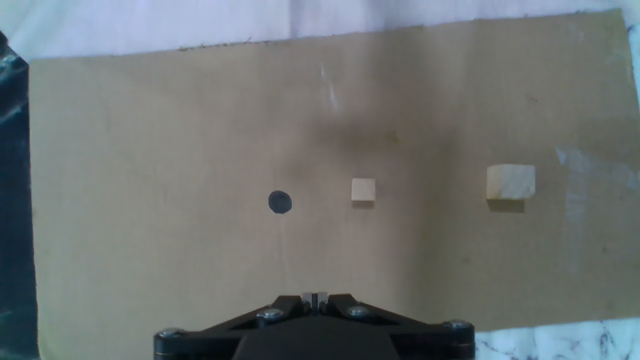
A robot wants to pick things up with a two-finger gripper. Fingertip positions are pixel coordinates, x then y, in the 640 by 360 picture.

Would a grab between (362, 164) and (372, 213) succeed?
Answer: Yes

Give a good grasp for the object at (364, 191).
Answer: [[340, 189], [383, 189]]

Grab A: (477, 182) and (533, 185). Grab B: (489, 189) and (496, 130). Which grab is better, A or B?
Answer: A

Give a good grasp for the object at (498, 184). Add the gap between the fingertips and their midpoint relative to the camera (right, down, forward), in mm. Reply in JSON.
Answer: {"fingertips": [[503, 210], [508, 157]], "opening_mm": 49, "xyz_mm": [168, 7, 418]}

